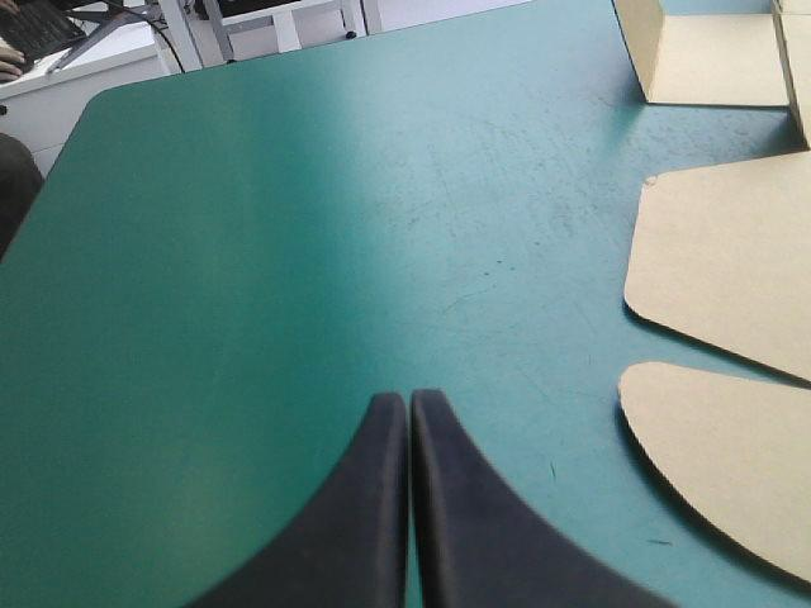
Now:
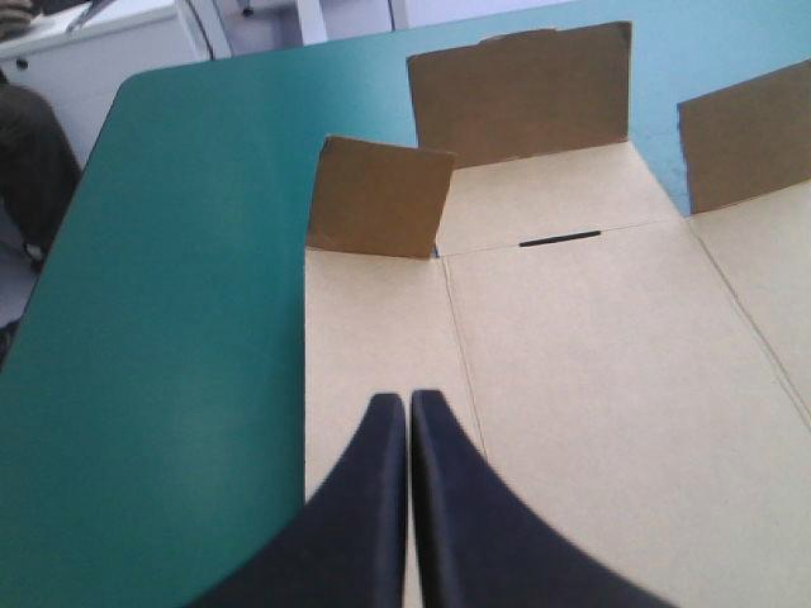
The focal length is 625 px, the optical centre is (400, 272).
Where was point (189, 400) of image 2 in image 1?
[151, 385]
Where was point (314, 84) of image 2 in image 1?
[288, 87]
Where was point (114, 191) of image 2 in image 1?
[80, 194]
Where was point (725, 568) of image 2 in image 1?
[751, 516]
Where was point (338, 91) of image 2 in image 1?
[312, 92]
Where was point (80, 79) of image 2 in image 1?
[60, 122]
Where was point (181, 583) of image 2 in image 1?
[136, 574]
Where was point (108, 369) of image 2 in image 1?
[64, 360]
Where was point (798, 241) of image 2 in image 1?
[793, 192]
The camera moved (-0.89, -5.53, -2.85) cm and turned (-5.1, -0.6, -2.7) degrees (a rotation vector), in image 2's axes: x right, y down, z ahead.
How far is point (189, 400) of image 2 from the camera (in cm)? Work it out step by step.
Match in image 1: (151, 385)
Lens distortion: small
With the camera's turn undone = (151, 385) rotated by (5.1, 0.6, 2.7) degrees = (158, 317)
Parallax in y = 317 - 400 = -83 px
Pixels from centre = 317 - 272 = 45 px
Depth = (focal length * move down - pixels from centre * move ahead) / parallax = (625 * (-5.53) - 45 * (-2.85)) / (-83) = (-3456.25 - (-128.25)) / (-83) = -3328 / (-83) = 40.1 cm
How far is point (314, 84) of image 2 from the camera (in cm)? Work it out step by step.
Match in image 1: (288, 87)
Lens distortion: small
With the camera's turn undone = (288, 87) rotated by (5.1, 0.6, 2.7) degrees = (302, 20)
Parallax in y = 20 - 84 = -64 px
Pixels from centre = 20 - 272 = -252 px
Depth = (focal length * move down - pixels from centre * move ahead) / parallax = (625 * (-5.53) - (-252) * (-2.85)) / (-64) = (-3456.25 - 718.2) / (-64) = -4174.45 / (-64) = 65.2 cm
